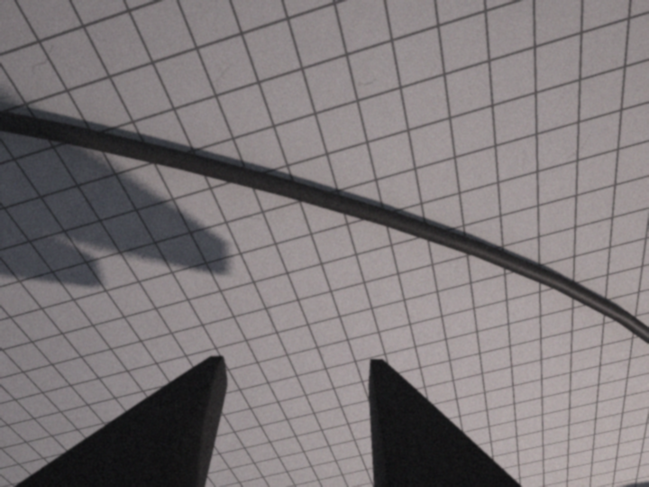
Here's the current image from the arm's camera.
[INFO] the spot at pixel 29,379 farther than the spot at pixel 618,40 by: 4.4 centimeters.
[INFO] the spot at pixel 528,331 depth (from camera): 14.6 centimeters.
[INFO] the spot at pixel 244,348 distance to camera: 14.3 centimeters.
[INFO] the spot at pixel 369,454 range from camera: 17.7 centimeters.
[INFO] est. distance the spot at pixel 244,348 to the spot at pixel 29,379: 7.5 centimeters.
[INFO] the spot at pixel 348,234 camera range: 12.2 centimeters.
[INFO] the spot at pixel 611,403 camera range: 16.9 centimeters.
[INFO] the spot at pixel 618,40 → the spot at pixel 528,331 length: 9.1 centimeters.
